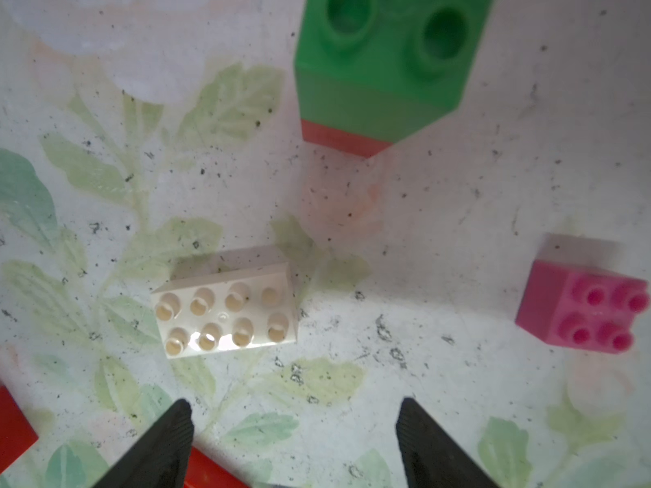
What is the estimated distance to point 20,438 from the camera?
138 mm

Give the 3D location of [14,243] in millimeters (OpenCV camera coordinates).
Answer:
(-163, 0, 125)

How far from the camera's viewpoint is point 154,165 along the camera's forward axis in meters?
0.124

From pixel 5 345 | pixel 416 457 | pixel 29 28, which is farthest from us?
pixel 5 345

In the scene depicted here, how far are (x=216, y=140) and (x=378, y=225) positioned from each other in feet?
0.279

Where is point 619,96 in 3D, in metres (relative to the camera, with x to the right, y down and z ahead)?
(0.121, -0.057, 0.132)

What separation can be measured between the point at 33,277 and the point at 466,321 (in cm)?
22.9

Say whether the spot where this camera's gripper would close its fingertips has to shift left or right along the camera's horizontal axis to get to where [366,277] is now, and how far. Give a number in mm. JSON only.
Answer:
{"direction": "right", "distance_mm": 30}

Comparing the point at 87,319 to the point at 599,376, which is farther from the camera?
the point at 599,376

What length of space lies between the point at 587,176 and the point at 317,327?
0.138 m

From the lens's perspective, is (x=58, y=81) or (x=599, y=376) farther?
(x=599, y=376)

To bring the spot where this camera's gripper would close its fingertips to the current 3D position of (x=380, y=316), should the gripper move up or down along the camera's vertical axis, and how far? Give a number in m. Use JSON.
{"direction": "up", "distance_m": 0.019}

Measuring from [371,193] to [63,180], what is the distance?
0.151m

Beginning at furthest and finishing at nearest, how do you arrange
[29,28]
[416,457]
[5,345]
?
[5,345] → [29,28] → [416,457]

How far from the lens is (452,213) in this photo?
0.136 m

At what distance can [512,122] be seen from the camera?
131 mm

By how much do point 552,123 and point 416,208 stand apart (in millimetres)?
64

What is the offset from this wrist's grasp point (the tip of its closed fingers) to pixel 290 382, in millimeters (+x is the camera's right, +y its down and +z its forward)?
(-9, 18, 55)

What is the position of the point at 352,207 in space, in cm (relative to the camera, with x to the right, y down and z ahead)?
(1.2, -1.6, 13.3)

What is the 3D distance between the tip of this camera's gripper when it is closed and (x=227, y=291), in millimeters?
53

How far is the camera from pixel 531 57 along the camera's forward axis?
0.127m

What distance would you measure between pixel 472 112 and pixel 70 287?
21.4cm

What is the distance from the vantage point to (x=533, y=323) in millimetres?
136

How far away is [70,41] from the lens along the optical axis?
0.112m

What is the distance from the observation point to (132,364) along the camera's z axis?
14.1cm

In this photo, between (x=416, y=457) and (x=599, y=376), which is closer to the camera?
(x=416, y=457)

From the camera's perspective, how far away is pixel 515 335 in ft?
0.491
